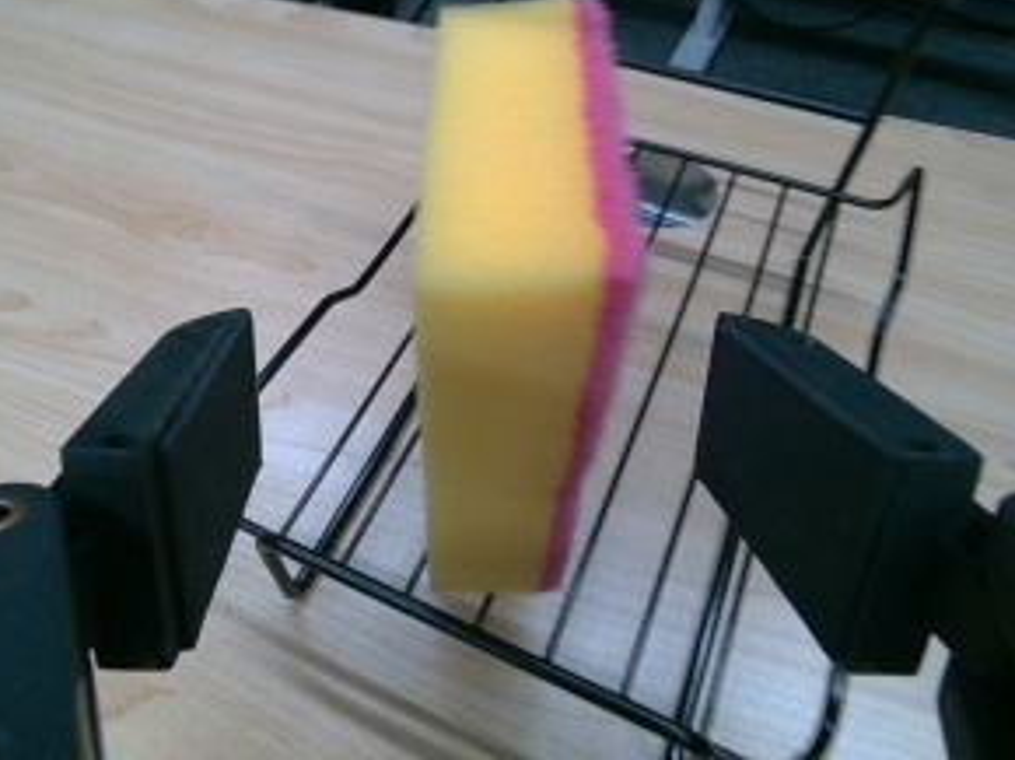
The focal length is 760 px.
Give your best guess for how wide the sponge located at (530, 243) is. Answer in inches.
1.1in.
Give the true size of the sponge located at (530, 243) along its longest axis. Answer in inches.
4.7in.
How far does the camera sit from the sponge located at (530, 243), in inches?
3.9in.
